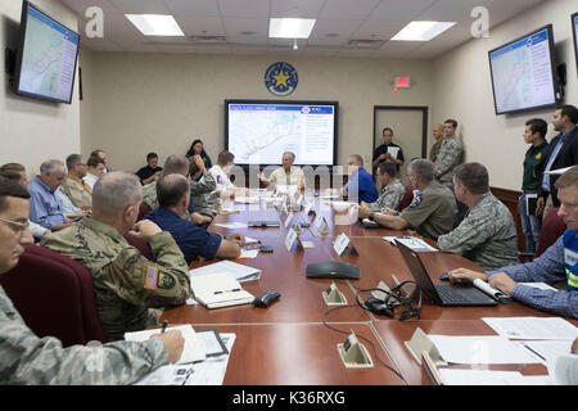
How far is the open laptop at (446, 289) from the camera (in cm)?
172.0
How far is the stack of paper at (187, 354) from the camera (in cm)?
131.8
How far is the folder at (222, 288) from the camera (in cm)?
182.1
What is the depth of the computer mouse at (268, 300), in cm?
171.8
